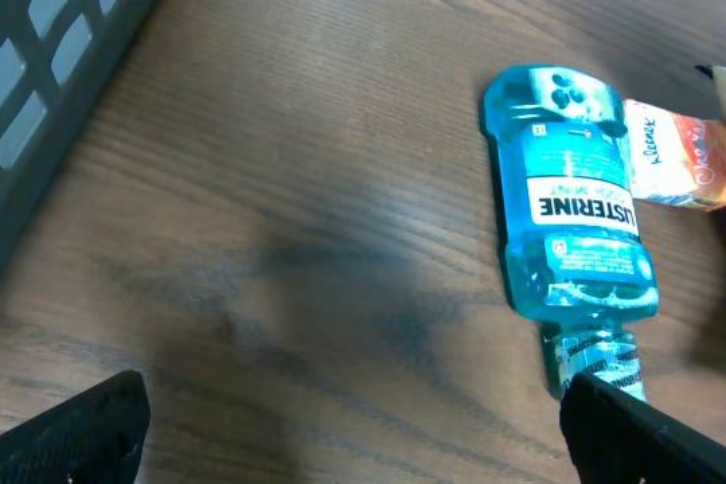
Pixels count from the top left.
Seen from the wrist camera, the bottle located at (574, 214) is offset from the fingertips by 4.0 inches to the right.
Looking down the gripper's axis, the fingertips are behind the bottle located at (574, 214) by 4.5 inches.
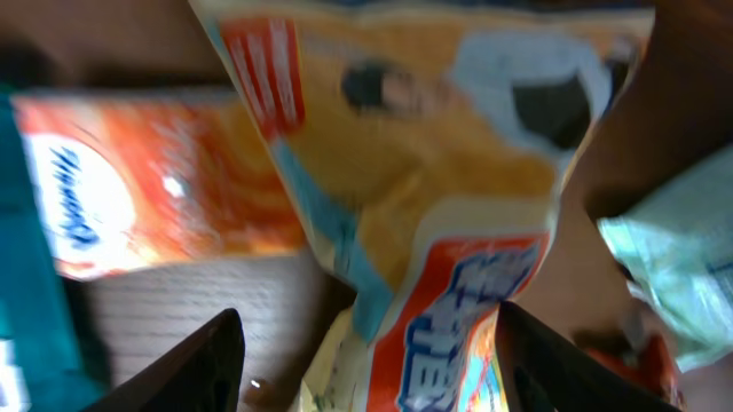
Seen from the wrist camera, the orange packet located at (126, 182) is offset from the fingertips by 2.8 inches to the left.
Looking down the gripper's axis, the fingertips are behind the orange packet located at (126, 182) by 1.3 inches.
